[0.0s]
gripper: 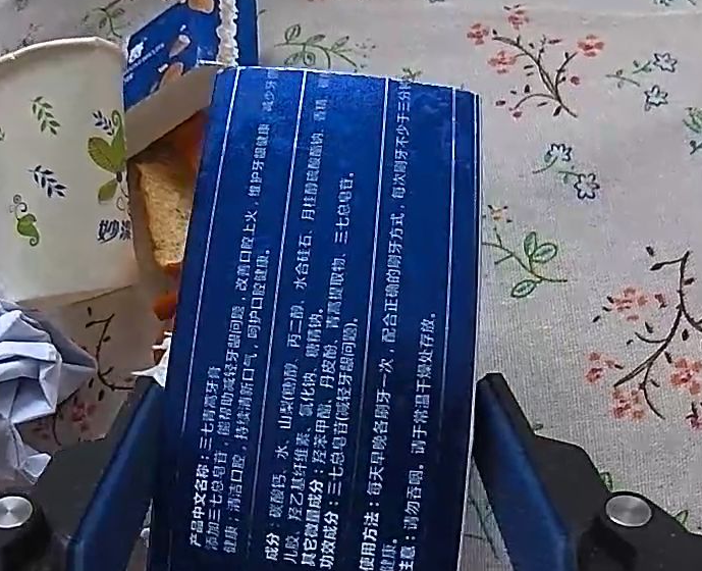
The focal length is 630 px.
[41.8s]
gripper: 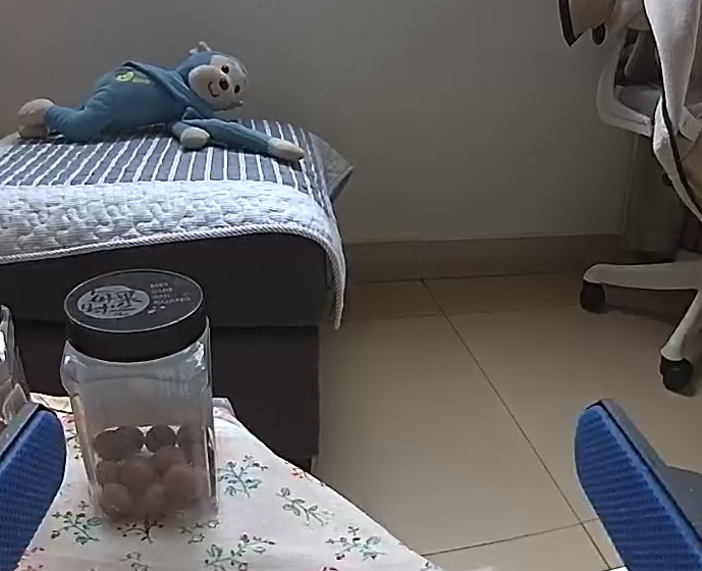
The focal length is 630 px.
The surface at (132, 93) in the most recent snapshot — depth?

88.3cm

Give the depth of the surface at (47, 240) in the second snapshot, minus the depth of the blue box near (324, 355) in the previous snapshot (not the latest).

51.4cm

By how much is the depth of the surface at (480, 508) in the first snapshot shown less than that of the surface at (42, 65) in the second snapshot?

89.8cm

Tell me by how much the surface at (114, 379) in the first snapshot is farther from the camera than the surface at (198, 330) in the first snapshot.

10.2cm

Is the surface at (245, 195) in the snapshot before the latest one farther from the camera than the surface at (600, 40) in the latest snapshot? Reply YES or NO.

NO

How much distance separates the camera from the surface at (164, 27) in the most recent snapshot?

108.4cm

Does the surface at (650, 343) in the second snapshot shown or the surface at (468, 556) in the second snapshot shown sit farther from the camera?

the surface at (650, 343) in the second snapshot shown

